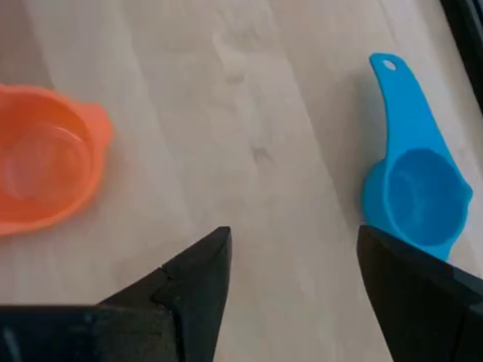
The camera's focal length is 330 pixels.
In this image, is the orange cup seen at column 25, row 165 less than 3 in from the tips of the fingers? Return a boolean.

False

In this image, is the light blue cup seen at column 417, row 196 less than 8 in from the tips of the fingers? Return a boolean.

True

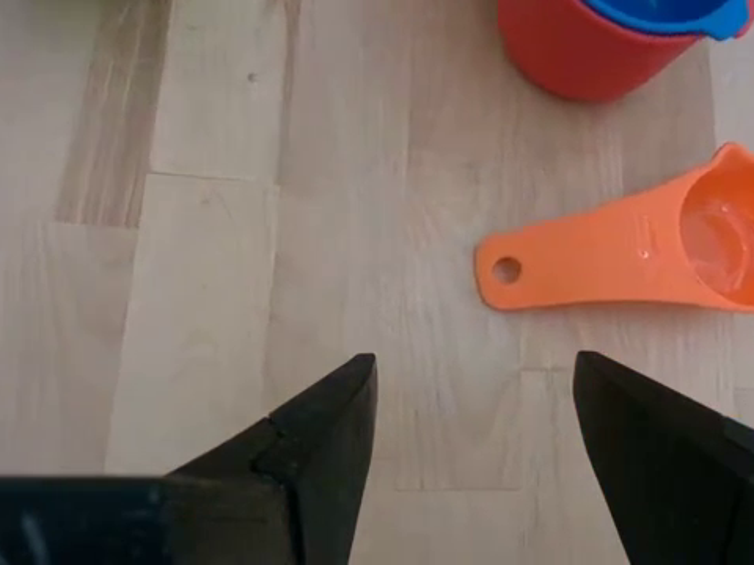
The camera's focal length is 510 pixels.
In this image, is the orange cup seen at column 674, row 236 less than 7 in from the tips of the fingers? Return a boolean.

True

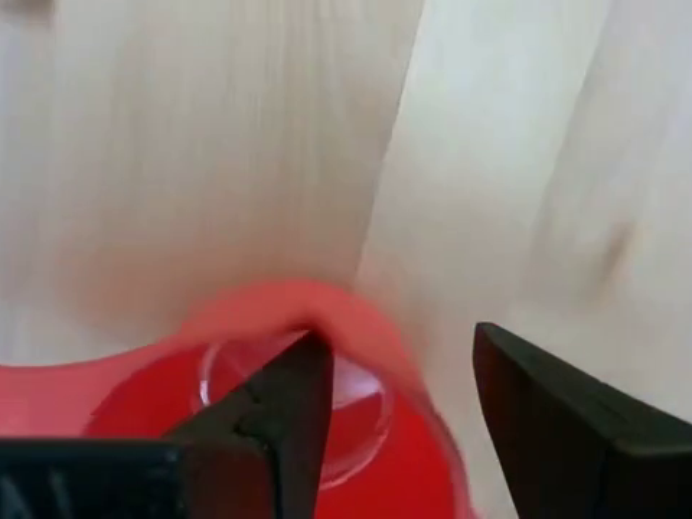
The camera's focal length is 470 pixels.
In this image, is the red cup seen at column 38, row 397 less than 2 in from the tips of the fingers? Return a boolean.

False

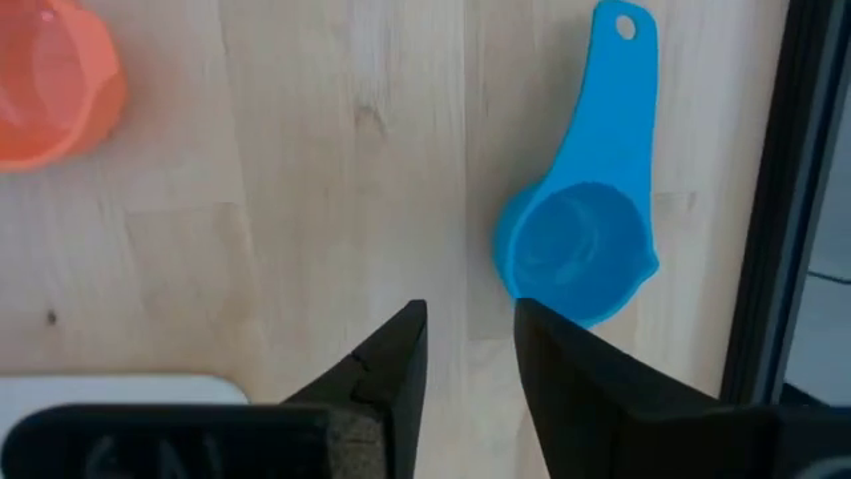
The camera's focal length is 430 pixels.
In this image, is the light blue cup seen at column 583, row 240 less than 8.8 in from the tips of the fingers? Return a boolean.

True

